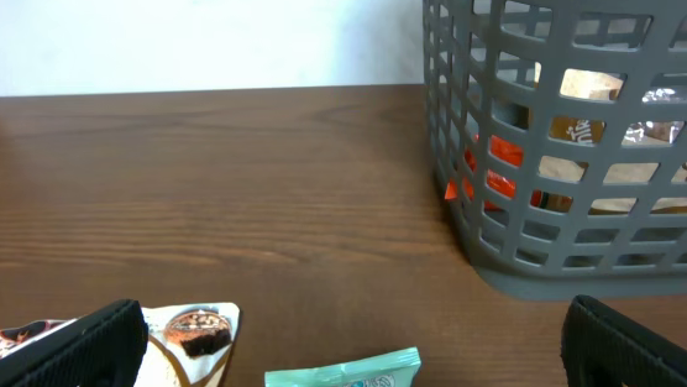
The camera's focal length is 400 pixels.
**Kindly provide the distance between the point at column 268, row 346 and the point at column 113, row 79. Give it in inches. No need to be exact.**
~20 in

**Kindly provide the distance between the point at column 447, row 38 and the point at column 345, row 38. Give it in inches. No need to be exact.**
~13 in

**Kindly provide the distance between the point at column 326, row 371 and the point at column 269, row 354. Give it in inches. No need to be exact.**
~2 in

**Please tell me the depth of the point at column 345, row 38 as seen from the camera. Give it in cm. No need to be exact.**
~56 cm

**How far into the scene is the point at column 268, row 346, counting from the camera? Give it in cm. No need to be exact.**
~26 cm

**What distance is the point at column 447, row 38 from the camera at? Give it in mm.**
~264 mm

